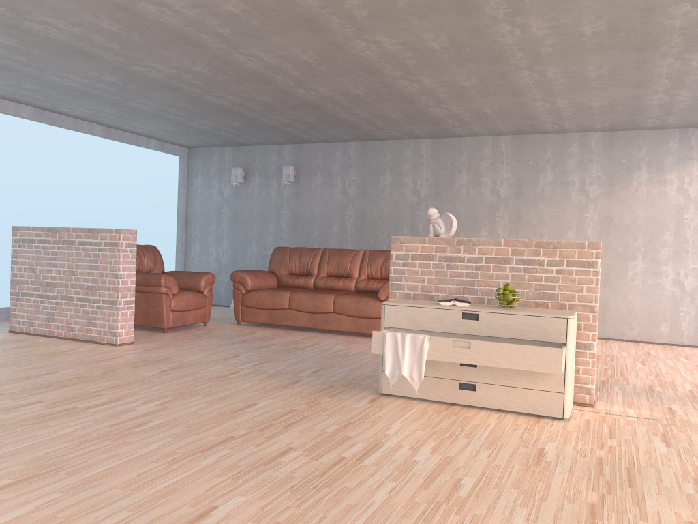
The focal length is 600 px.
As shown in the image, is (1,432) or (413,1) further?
(413,1)

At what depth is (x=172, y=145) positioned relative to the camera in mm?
9301

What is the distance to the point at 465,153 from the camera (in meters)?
7.85

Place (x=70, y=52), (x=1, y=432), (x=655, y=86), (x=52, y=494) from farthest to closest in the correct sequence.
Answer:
(x=655, y=86)
(x=70, y=52)
(x=1, y=432)
(x=52, y=494)

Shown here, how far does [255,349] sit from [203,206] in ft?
14.9

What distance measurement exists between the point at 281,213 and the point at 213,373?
4.76 m

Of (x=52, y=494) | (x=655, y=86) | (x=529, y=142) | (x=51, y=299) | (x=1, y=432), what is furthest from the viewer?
(x=529, y=142)

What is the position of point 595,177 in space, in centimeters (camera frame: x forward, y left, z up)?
(723, -295, 101)

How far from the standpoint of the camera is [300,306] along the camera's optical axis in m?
6.83

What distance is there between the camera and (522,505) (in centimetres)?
228

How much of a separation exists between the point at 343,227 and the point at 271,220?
3.89ft

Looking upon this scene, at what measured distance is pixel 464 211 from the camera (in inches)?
310

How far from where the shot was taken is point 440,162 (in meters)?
7.98

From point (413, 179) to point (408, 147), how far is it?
44 centimetres

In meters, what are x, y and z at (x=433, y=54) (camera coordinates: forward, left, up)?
(4.64, -0.65, 1.59)

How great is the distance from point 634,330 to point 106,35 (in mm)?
6256

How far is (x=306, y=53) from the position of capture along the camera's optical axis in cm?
474

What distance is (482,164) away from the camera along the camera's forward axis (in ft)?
25.5

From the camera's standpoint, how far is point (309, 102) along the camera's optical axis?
6294 millimetres

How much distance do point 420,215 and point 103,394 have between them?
5234 mm

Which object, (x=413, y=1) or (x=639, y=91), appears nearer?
(x=413, y=1)

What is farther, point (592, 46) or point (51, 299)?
point (51, 299)

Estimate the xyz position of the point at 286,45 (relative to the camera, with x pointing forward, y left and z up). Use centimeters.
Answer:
(457, 47, 164)
